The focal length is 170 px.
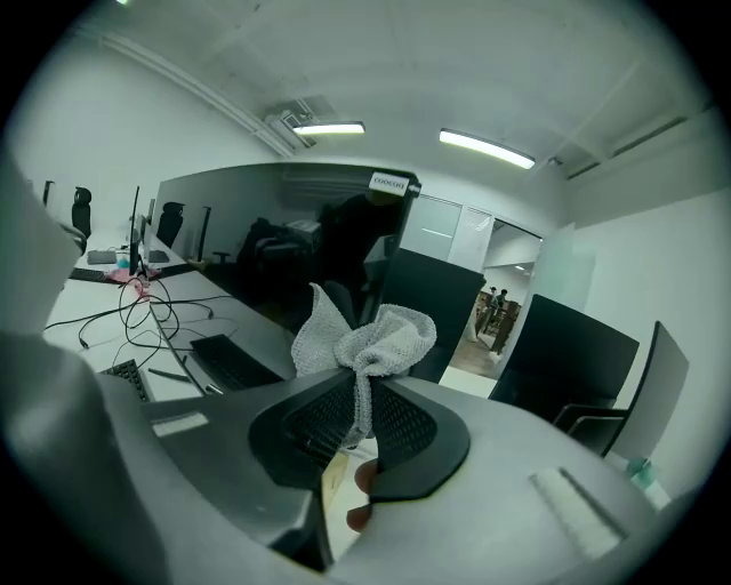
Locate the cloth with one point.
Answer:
(367,337)

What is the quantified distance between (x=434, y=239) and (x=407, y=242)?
15.86 inches

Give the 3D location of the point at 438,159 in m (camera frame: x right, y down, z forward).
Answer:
(1.120, -1.966, 2.204)

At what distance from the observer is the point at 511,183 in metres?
1.93

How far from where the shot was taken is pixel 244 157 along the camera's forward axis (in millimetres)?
2295

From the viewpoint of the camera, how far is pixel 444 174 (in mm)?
2208

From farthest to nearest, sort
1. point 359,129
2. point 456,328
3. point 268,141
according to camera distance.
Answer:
point 268,141 → point 359,129 → point 456,328

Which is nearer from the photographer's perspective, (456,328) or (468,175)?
(456,328)

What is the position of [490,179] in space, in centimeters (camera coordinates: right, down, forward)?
(189.0, -160.6, 202.4)

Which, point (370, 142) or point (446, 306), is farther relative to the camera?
point (370, 142)

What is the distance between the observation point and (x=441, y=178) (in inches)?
87.83

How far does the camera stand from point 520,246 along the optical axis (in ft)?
6.67

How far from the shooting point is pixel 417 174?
7.615 feet

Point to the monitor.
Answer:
(264, 251)

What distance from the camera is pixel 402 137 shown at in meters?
2.30

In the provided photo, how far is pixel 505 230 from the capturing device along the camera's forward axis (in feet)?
6.79

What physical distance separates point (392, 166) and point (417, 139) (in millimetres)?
645

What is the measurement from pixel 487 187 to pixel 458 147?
2.607 feet

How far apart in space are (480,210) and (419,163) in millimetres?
1168
